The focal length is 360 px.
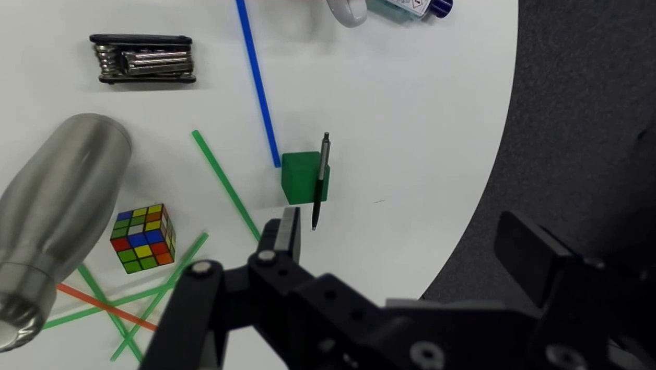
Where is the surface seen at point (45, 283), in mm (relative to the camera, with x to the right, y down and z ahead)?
(-169, 59, 210)

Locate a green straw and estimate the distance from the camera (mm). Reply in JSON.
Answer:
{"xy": [224, 180], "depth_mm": 450}

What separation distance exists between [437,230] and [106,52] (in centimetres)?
53.7

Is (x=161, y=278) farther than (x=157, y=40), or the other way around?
(x=161, y=278)

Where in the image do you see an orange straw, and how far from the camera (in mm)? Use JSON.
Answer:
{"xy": [78, 294], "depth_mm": 460}

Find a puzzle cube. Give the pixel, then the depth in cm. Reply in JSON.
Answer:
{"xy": [144, 237], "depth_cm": 39.6}

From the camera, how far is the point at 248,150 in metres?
0.444

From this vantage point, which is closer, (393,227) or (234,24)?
(234,24)

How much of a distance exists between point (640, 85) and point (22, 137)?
2.225 m

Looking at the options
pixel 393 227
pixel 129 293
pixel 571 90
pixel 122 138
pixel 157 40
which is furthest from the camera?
pixel 571 90

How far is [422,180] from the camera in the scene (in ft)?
1.834

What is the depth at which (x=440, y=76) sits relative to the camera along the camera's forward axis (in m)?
0.479

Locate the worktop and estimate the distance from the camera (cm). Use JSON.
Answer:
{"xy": [409, 113], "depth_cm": 49.3}

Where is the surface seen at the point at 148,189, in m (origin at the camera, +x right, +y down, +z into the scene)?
(-0.217, 0.005, 0.427)

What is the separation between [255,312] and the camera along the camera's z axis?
0.115m

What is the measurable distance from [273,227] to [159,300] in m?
0.451

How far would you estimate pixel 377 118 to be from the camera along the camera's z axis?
0.480 metres

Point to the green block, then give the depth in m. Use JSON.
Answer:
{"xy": [298, 177], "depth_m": 0.437}

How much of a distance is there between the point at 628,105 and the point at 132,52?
83.74 inches

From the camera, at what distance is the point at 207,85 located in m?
0.391

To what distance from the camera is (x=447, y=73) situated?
18.94 inches

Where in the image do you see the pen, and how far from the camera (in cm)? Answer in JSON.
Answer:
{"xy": [320, 179], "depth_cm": 42.9}

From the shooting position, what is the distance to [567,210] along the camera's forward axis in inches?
77.38
